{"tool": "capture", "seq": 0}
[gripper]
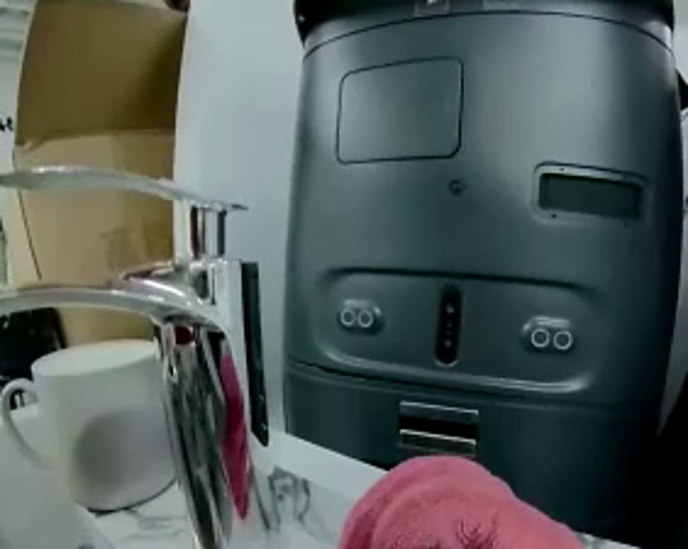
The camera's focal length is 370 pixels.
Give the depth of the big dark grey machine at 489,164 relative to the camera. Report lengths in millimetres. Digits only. 390
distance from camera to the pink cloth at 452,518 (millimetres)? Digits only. 83
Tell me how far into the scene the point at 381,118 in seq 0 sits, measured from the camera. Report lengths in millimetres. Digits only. 449
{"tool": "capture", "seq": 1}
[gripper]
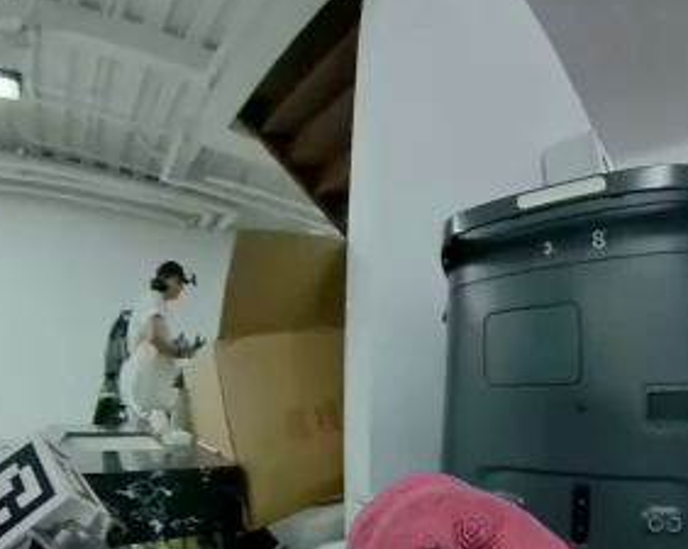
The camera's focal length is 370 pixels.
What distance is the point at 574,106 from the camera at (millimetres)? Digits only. 2498
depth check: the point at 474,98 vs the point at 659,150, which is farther point at 659,150
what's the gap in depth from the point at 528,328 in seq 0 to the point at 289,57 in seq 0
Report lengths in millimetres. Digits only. 405
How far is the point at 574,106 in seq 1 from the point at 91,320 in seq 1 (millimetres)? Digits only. 4156
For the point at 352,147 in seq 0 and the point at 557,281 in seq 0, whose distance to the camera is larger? point at 352,147 in seq 0
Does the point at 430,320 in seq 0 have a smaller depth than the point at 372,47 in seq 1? Yes
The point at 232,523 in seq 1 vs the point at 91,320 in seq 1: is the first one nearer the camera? Yes
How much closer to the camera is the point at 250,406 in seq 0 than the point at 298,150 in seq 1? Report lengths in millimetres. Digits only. 2470
